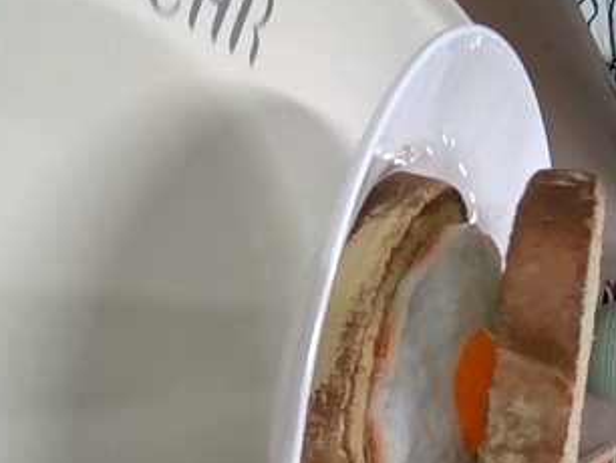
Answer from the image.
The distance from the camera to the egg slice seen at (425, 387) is 19 cm.
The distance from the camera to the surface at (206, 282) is 25 cm.
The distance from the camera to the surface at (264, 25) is 27 cm.
